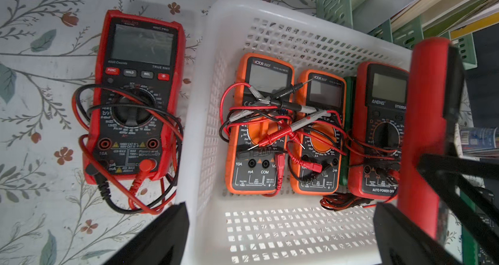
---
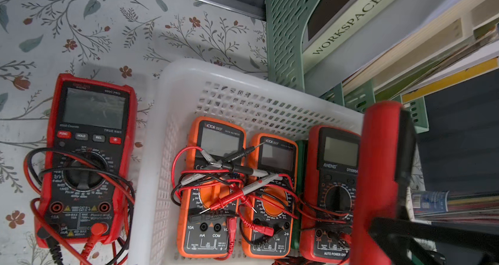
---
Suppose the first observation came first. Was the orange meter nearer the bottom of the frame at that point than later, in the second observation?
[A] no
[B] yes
A
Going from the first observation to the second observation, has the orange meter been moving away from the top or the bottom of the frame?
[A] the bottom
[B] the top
B
